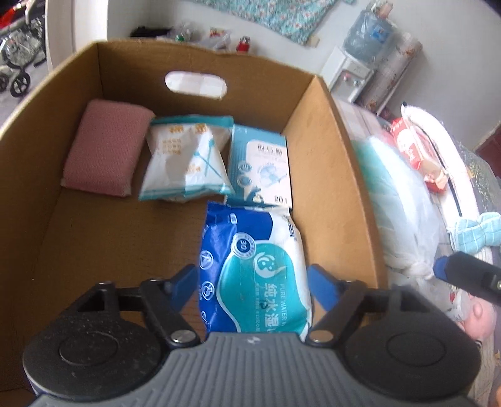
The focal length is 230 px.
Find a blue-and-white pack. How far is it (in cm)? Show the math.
Position in the image: (258, 167)
Endpoints: (229, 164), (289, 169)
Size in pixels = √((289 − 229)² + (169 − 164)²) = 60 px
Physical size ≈ 6.8 cm
Depth = focal length × physical size / size in pixels = 230 × 6.8 / 60 = 26.1 cm
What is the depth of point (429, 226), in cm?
19.7
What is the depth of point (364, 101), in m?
1.568
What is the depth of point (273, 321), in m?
0.148
